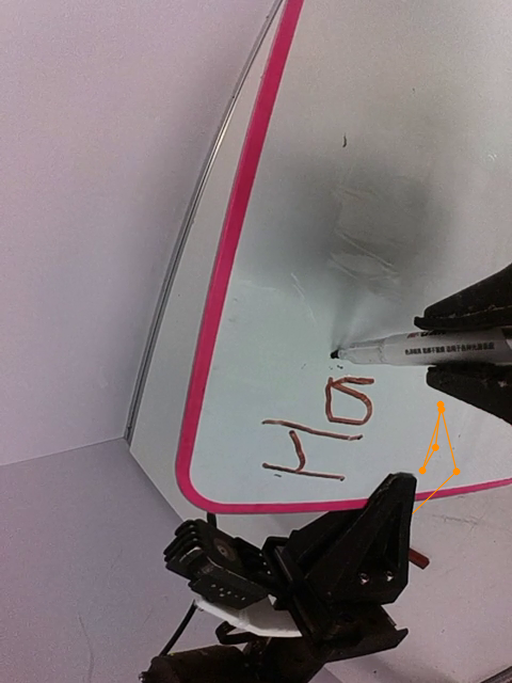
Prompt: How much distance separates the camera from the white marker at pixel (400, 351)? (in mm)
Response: 100

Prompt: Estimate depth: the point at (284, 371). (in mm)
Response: 144

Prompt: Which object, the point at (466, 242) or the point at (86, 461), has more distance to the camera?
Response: point at (86, 461)

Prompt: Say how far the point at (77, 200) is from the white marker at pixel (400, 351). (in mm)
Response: 480

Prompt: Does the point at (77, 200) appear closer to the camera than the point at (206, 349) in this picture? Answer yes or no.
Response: no

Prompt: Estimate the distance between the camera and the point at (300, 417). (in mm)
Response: 153

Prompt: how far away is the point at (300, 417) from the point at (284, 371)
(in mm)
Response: 23

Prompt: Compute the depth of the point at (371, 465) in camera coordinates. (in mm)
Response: 176

